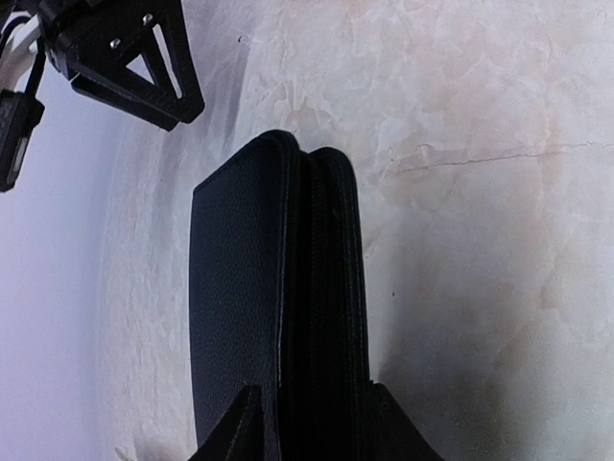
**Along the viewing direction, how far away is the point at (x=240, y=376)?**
12.6 centimeters

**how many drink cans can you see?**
none

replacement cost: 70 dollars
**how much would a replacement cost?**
70 dollars

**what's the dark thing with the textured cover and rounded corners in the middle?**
a zip case

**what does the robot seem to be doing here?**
it seems to be gripping or reaching for a black zip case on a marbled surface.

